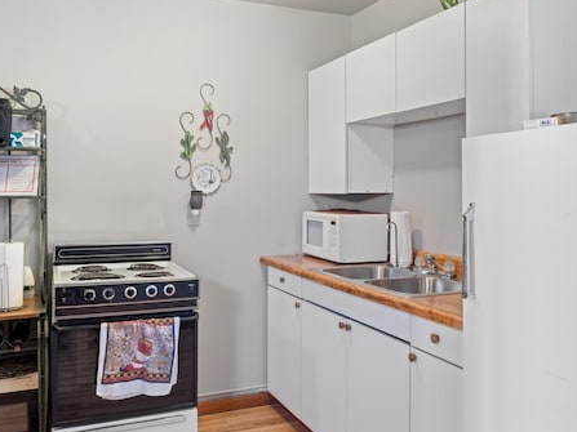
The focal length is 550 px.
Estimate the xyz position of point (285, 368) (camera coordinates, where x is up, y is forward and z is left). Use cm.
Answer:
(-89, 326, 2)

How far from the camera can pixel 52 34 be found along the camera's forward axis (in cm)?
297

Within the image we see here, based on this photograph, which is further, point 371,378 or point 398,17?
point 398,17

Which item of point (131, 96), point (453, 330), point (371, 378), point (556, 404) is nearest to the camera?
point (556, 404)

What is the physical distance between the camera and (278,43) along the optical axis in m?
3.52

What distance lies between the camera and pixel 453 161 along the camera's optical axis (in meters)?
2.82

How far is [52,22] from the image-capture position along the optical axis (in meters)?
2.96

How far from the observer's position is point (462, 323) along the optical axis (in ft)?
6.21

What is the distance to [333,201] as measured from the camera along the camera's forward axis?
12.2 ft

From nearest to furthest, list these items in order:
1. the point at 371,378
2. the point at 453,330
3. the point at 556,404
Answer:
1. the point at 556,404
2. the point at 453,330
3. the point at 371,378

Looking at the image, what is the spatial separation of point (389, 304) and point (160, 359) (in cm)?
109

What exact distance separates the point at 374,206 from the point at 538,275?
6.48ft

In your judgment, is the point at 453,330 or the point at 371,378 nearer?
the point at 453,330

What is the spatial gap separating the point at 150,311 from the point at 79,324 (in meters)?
0.32

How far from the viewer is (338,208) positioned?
12.2 feet

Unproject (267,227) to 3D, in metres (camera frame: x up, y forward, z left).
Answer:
(-0.07, 3.54, 0.13)

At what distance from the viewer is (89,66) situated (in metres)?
3.05

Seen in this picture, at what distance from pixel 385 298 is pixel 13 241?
196 cm

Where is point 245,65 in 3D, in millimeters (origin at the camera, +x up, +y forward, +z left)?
(955, 3439, 269)

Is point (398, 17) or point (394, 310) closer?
point (394, 310)

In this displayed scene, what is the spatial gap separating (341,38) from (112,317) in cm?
236

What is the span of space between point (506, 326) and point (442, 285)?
1073mm

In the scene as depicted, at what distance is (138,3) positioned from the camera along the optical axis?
315 cm
